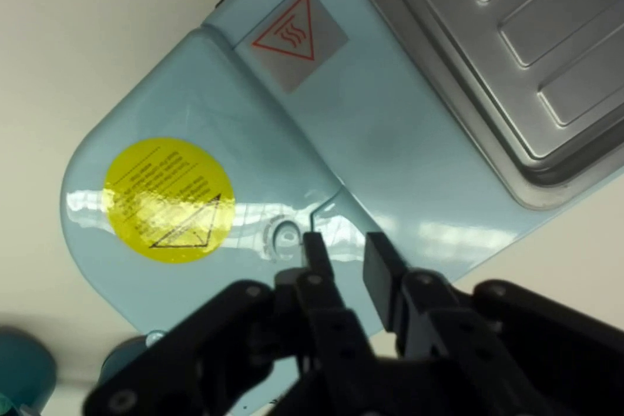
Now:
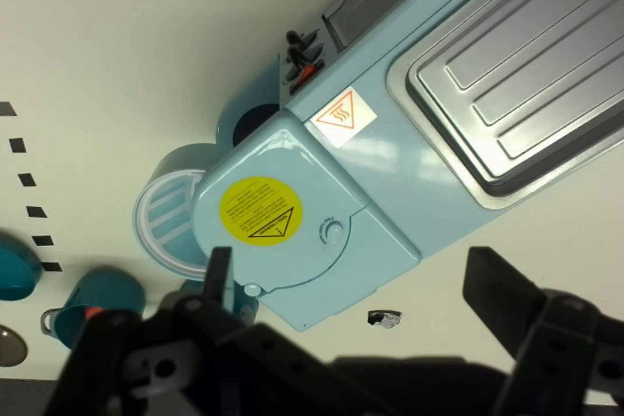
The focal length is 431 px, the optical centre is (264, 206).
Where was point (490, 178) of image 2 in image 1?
[530, 159]
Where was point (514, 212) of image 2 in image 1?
[536, 266]
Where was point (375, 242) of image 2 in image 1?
[353, 262]
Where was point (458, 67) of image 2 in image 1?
out of view
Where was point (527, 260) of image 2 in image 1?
hidden
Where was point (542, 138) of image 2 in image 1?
[607, 93]
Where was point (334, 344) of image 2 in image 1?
out of view
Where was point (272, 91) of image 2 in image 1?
hidden
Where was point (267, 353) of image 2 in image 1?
on the gripper
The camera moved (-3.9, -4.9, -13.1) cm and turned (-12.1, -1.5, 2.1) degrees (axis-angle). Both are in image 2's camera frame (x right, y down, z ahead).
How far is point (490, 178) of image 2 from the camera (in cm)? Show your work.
Same point in image 1: (530, 159)
Lens distortion: small
With the camera's turn undone = (530, 159) rotated by (12.1, 1.5, -2.1) degrees = (556, 51)
Disparity in y = 51 - 178 = -127 px
Pixels from centre = 51 - 206 = -155 px
Depth = (focal length × move down - pixels from centre × move ahead) / disparity = (431 × (-4.9) - (-155) × (-13.1)) / (-127) = (-2111.9 - 2030.5) / (-127) = -4142.4 / (-127) = 32.6 cm
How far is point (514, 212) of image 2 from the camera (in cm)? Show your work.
Same point in image 1: (536, 266)
Lens distortion: small
With the camera's turn undone = (536, 266) rotated by (12.1, 1.5, -2.1) degrees = (551, 164)
Disparity in y = 164 - 212 = -48 px
Pixels from centre = 164 - 206 = -42 px
Depth = (focal length × move down - pixels from centre × move ahead) / disparity = (431 × (-4.9) - (-42) × (-13.1)) / (-48) = (-2111.9 - 550.2) / (-48) = -2662.1 / (-48) = 55.5 cm
